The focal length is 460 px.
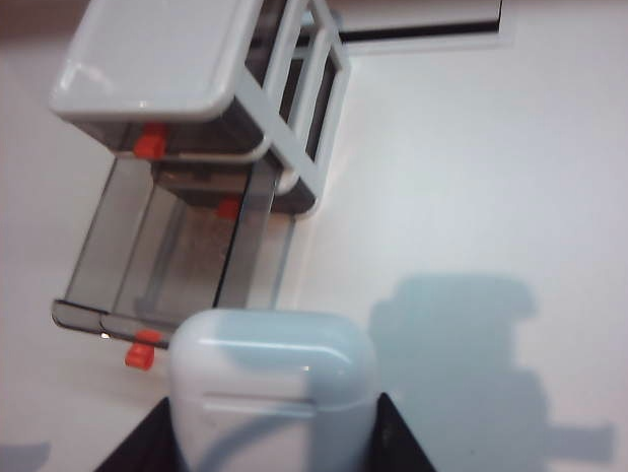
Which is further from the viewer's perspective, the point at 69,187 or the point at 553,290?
the point at 69,187

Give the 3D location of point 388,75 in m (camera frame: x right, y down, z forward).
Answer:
(0.066, -0.142, 0.409)

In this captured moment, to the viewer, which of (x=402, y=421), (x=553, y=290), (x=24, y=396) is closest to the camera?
(x=402, y=421)

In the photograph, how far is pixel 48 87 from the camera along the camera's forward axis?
1.854ft

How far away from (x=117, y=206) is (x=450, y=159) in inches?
10.07

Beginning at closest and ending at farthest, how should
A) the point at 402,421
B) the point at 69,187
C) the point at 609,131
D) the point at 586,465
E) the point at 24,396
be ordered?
the point at 402,421 → the point at 586,465 → the point at 609,131 → the point at 24,396 → the point at 69,187

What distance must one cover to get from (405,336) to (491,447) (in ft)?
0.276

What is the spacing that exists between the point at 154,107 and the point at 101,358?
24.4cm

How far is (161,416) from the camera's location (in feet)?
0.290

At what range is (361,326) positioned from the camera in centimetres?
33.5

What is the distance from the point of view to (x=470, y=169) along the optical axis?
0.352 m

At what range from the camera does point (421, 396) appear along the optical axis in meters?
0.305

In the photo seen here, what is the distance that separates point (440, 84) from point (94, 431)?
402mm

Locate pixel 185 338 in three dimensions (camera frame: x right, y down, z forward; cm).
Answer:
(-2.5, 2.0, 9.1)

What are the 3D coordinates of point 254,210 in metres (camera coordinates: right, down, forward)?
(-0.039, -0.017, 0.303)

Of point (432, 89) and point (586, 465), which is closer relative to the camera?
point (586, 465)

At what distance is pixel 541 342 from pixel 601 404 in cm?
4.6

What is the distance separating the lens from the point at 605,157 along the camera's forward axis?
32.2 centimetres

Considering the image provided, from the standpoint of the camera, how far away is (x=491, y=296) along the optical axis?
12.33 inches

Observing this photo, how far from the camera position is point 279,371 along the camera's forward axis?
8.6cm

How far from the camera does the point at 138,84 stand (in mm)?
271

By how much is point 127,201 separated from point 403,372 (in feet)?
0.778

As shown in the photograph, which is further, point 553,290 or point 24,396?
point 24,396
